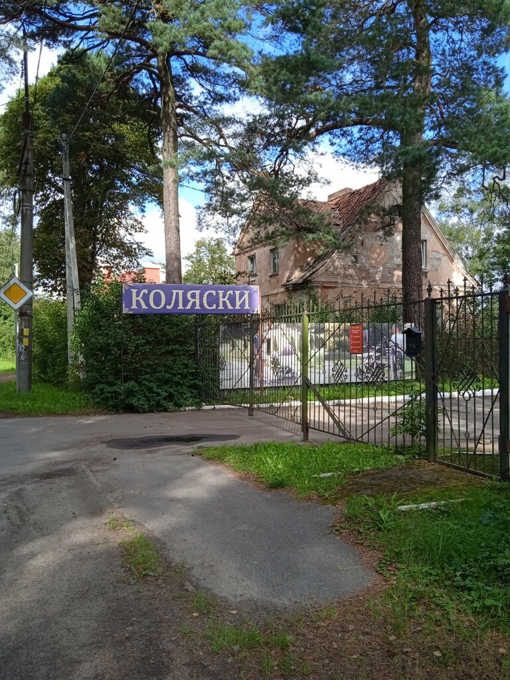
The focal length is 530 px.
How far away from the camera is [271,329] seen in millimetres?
11109

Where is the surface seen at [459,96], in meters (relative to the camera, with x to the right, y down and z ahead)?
(5.93, -7.05, 15.43)

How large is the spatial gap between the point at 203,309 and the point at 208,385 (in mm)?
2002

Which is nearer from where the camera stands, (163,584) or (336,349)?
(163,584)

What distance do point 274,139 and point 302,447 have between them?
41.7 ft

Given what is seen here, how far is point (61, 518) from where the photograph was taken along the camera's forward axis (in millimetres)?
5312

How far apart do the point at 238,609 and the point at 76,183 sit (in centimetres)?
2666

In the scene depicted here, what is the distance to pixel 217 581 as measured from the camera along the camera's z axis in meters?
3.83

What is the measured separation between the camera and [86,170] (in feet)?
86.3

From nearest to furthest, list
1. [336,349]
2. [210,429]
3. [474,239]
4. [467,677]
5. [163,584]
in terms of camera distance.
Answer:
[467,677] → [163,584] → [336,349] → [210,429] → [474,239]

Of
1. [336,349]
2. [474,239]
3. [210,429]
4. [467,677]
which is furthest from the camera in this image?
[474,239]

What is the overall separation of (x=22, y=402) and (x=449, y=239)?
45.9 metres

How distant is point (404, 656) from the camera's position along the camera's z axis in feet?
9.46

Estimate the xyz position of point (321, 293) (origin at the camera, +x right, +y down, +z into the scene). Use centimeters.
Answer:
(313, -222, 2525)

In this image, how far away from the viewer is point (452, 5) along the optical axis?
45.3 ft

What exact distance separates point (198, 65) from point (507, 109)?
10014 millimetres

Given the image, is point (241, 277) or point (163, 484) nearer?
point (163, 484)

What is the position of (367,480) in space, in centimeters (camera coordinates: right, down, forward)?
(128, 160, 608)

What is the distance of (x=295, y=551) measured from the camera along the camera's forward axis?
429 centimetres

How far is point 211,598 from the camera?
11.7 feet

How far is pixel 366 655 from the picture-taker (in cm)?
292

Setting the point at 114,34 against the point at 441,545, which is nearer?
the point at 441,545

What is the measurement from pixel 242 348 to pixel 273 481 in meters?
6.71
